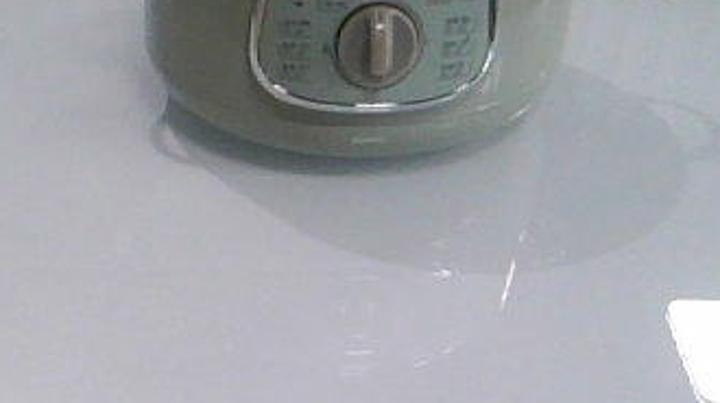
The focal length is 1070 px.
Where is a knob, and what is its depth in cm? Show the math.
Location: (380, 38)
Opposite edges: (378, 3), (378, 88)
Apparent size = 88 − 3 = 85 px
Physical size ≈ 4.1 cm
Distance from the camera = focal length × physical size / apparent size = 1070 × 4.1 / 85 = 51.6 cm
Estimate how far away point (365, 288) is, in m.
0.508
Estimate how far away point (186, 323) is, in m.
0.490
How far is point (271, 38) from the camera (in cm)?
53.5
